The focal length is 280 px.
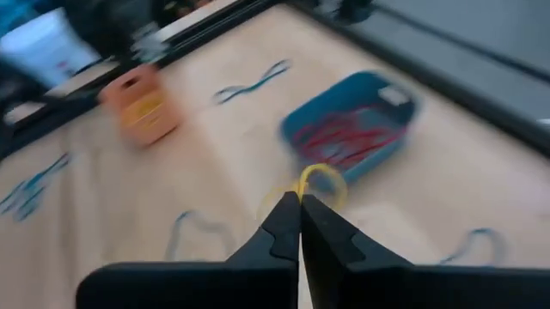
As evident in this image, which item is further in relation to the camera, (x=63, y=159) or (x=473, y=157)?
(x=63, y=159)

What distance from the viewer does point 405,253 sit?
0.280m

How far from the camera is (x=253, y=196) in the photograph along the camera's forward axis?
0.364 m

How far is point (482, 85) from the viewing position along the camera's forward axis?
1.415m

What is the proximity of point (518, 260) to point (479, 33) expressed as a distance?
1890mm

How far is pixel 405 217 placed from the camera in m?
0.300

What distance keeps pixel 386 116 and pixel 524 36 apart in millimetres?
1790

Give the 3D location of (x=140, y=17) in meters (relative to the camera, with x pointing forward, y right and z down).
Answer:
(0.587, -0.289, -0.297)

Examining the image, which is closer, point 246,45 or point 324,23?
point 324,23

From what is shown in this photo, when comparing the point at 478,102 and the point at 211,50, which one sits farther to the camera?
the point at 211,50

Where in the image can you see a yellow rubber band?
[316,182]

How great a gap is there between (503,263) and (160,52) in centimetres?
67.3

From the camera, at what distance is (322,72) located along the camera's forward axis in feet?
1.541

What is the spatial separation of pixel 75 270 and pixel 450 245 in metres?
0.456

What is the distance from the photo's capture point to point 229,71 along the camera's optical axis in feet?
1.773

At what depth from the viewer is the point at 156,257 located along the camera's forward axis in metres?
0.350

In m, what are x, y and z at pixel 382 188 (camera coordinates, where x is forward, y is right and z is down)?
(0.326, 0.125, 0.037)

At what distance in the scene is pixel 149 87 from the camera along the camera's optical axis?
0.544 m
